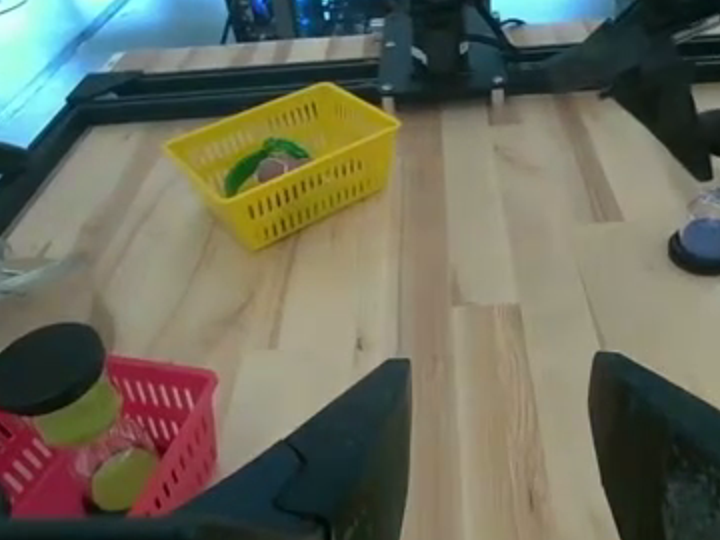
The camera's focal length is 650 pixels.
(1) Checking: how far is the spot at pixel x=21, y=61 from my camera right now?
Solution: approx. 3.218 m
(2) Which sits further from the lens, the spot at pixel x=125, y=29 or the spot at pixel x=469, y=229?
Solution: the spot at pixel x=125, y=29
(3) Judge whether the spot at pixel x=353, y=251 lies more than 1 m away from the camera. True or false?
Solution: false
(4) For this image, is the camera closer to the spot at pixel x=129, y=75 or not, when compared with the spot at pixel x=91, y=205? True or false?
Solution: false
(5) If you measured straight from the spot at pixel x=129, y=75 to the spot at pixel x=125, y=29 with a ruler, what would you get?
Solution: approx. 2.992 m
